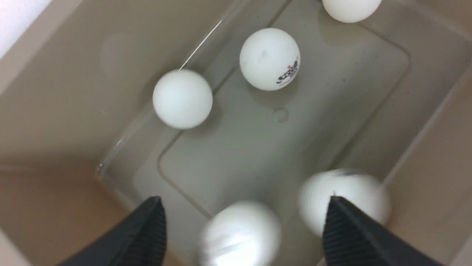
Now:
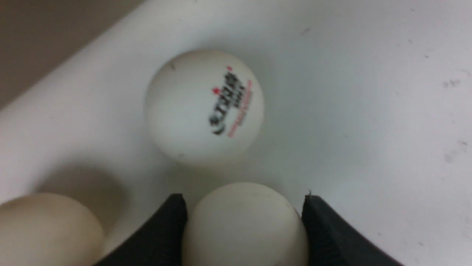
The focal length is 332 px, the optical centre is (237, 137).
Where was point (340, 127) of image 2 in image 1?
out of view
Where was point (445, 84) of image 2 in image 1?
out of view
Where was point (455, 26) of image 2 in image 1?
out of view
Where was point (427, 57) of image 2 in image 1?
out of view
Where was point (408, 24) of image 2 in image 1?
out of view
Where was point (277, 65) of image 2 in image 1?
out of view
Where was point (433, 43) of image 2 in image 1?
out of view
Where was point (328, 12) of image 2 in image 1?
out of view
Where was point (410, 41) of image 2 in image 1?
out of view
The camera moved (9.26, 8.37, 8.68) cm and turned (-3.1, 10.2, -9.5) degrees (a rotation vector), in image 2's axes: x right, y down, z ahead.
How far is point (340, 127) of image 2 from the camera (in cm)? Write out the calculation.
Match in image 1: out of view, so can't triangulate
Depth ≈ 13.7 cm
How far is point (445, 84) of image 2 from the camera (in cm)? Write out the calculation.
Match in image 1: out of view, so can't triangulate
Depth ≈ 14.2 cm
